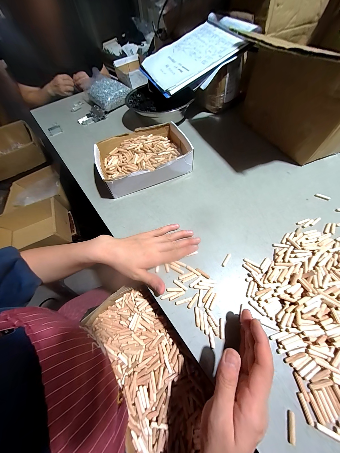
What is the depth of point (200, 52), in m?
0.47
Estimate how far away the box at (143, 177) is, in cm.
44.1
